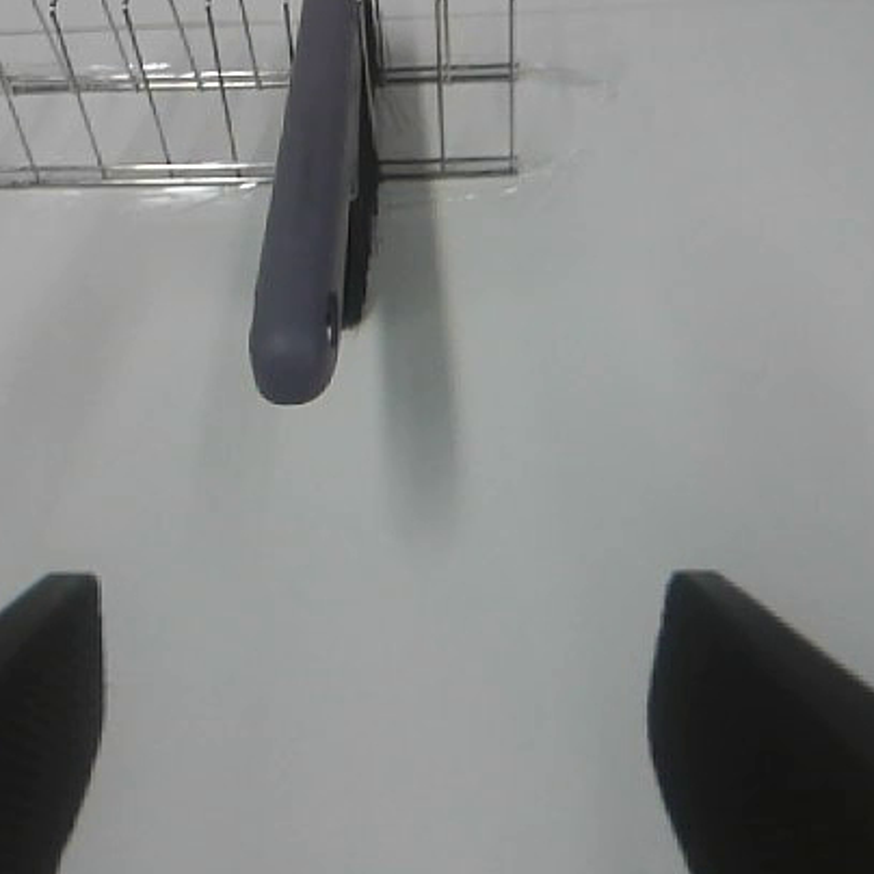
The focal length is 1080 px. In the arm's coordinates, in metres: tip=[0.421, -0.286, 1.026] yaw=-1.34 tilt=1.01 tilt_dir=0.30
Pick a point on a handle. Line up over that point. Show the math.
Handle: at (295, 334)
Going straight down, the gripper lands: below the picture
Offset right in the picture ≈ -0.038 m
Offset up in the picture ≈ 0.163 m
Picture right, in the arm's axes = (cos(yaw), sin(yaw)) = (cos(-1.34), sin(-1.34)) = (0.229, -0.973)
Picture up, in the arm's axes = (-sin(yaw), cos(yaw)) = (0.973, 0.229)
Move = offset right × picture right + offset up × picture up = -0.038 × (0.229, -0.973) + 0.163 × (0.973, 0.229) = (0.150, 0.074) m
New position = tip + move = (0.421, -0.286) + (0.150, 0.074) = (0.571, -0.212) m
Distance to move = √(0.150² + 0.074²) = 0.167 m
Lined up to begin with (within 0.02 m)? 0.167 ≥ 0.02, so no
